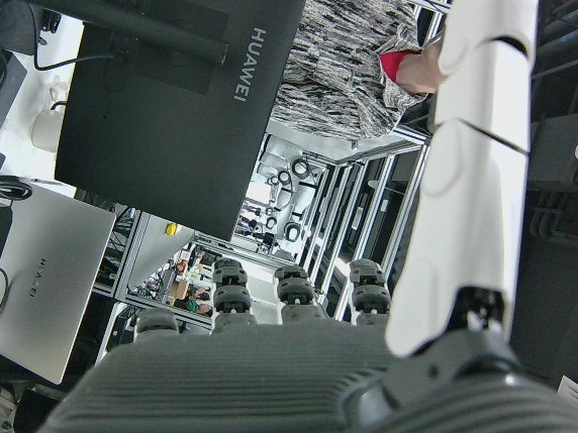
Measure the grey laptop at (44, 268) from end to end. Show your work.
True span ~ 30.9 cm
Endpoints: (14, 360), (68, 198)
Span in pixels = sqrt((68 - 14)**2 + (360 - 198)**2) = 171 px
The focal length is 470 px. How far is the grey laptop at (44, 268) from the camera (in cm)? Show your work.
Depth = focal length * true span / span in pixels = 470 * 30.9 / 171 = 84.9 cm
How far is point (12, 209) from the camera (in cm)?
87.4
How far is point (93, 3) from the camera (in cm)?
61.3
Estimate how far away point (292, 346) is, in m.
0.107
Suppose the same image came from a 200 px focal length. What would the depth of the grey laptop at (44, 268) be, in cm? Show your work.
Depth = focal length * true span / span in pixels = 200 * 30.9 / 171 = 36.1 cm
